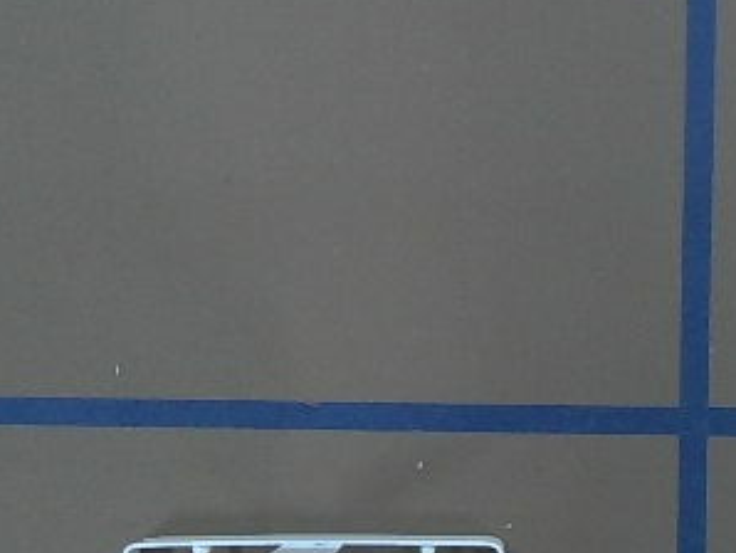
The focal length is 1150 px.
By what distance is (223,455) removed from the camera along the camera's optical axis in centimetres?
40.9

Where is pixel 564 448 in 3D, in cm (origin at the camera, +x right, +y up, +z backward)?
(6.8, -5.9, -39.2)

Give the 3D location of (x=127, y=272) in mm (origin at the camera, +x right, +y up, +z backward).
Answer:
(-85, 1, -420)

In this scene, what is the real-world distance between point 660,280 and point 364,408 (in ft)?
0.370

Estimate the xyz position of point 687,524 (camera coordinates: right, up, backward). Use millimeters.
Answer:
(111, -86, -383)

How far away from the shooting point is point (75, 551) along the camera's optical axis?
16.28 inches

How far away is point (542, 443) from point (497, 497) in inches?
0.97

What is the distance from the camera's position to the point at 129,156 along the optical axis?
0.424m

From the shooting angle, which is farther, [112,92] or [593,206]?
[112,92]

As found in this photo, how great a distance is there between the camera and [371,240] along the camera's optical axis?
1.339ft

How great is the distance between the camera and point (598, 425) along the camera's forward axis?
0.391 m

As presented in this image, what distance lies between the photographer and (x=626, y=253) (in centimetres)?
39.5

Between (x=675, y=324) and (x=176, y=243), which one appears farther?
(x=176, y=243)

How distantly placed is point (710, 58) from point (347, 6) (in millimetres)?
128

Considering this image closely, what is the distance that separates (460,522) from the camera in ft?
1.294

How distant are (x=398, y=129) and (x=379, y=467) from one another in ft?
0.390

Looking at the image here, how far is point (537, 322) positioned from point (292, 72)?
123 millimetres

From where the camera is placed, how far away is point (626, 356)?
39.1 centimetres

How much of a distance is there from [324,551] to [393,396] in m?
0.059

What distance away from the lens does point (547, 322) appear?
39.7cm

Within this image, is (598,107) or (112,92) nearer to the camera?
(598,107)
